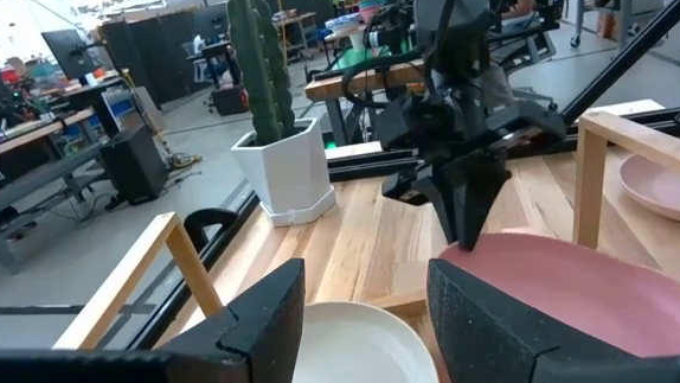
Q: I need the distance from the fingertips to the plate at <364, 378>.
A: Around 10.4 in
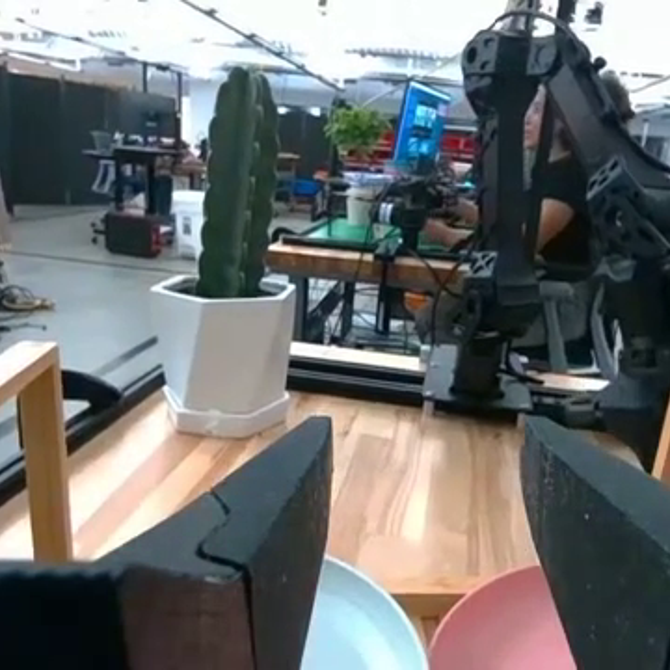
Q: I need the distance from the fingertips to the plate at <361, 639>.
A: Around 10.6 in
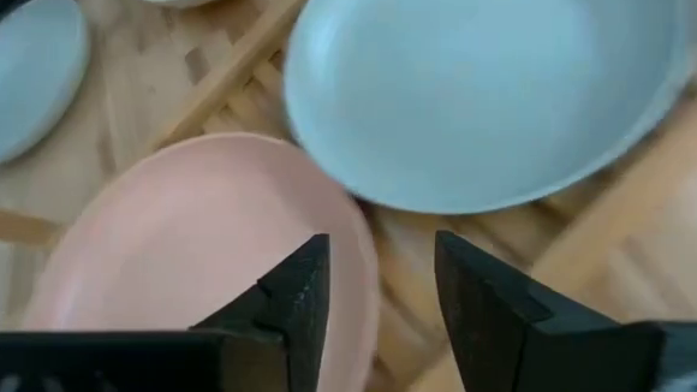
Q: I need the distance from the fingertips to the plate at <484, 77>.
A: Around 5.3 in
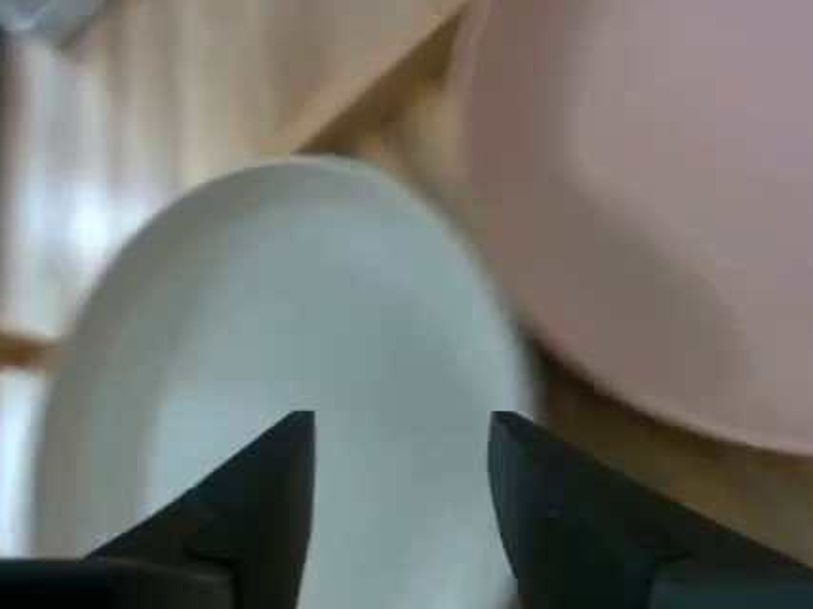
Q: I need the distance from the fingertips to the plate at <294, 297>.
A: Around 5.3 in
